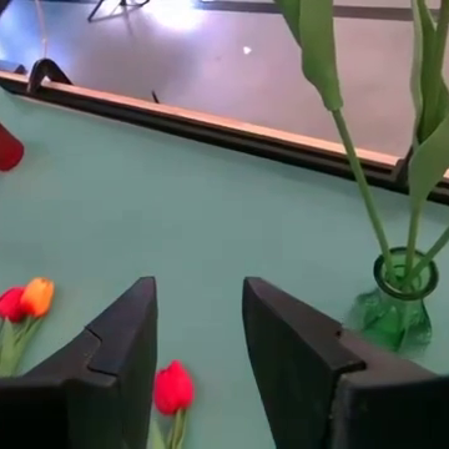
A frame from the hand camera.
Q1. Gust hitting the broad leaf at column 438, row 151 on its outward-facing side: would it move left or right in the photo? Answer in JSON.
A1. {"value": "left"}

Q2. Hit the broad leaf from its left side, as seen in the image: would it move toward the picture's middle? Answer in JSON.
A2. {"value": "no"}

